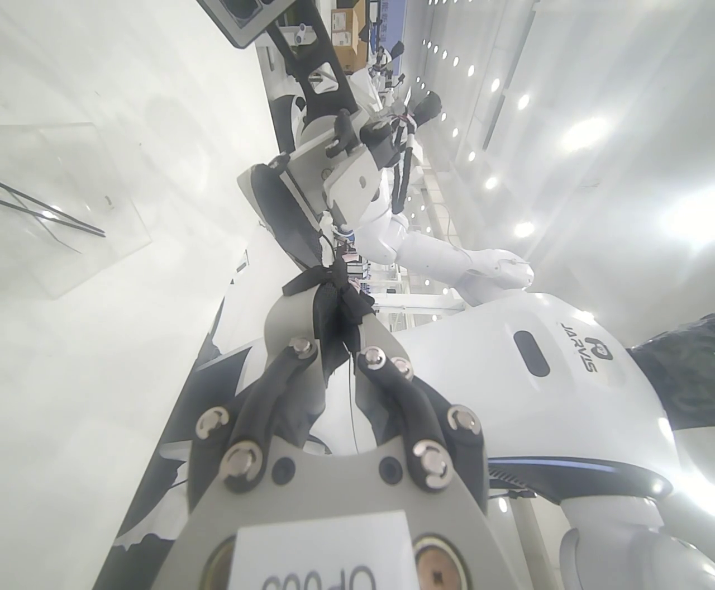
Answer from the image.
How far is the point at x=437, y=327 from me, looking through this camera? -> 459 millimetres
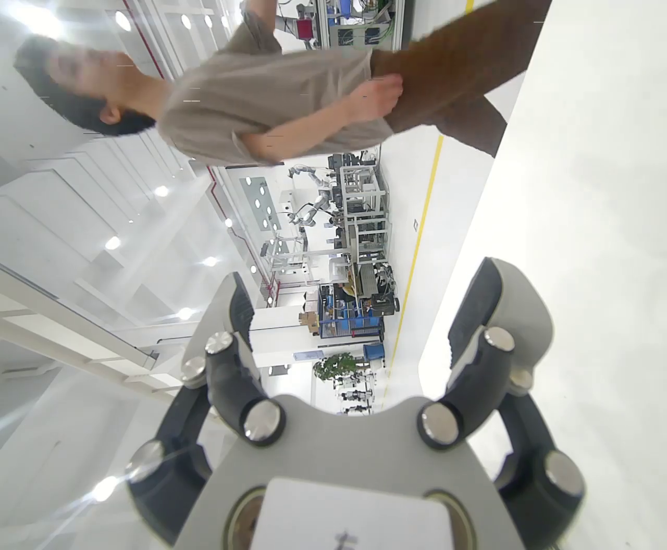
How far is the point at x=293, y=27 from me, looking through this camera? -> 2472 millimetres
